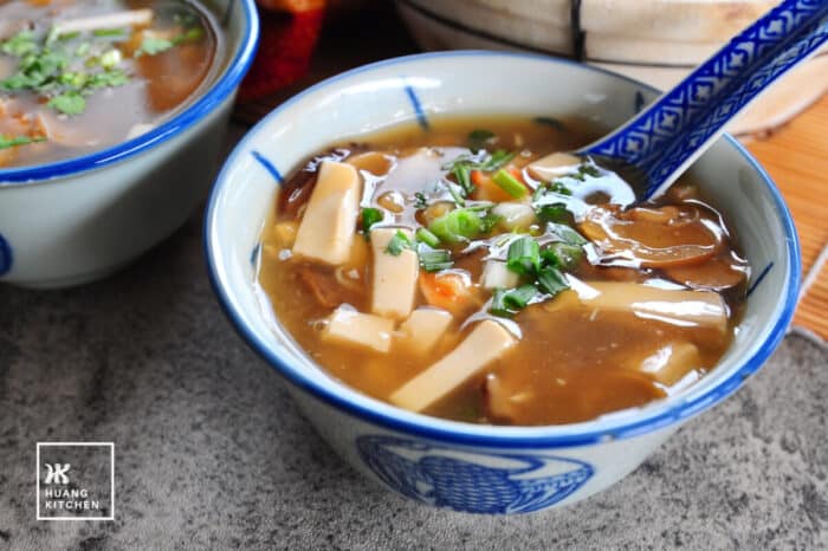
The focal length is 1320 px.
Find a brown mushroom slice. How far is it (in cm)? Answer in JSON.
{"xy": [653, 234], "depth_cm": 28.2}
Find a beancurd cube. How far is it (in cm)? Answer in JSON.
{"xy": [455, 367], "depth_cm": 25.5}
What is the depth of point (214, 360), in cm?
29.8
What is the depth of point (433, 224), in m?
0.281
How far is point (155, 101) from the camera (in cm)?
30.9
